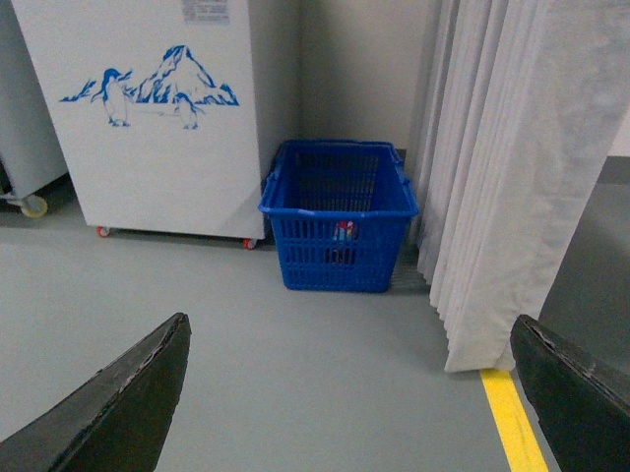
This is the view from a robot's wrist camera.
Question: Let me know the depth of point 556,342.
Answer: 8.6 centimeters

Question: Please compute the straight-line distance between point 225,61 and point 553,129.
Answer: 60.3 centimeters

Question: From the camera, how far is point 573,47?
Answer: 44.0 centimeters

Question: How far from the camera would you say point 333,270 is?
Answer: 89.3 centimeters

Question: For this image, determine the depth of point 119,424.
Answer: 7.1 centimeters

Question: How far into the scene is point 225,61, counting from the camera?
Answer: 78.2 centimeters

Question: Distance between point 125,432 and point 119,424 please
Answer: 0.3 centimeters

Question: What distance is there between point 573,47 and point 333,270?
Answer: 59.3 centimeters

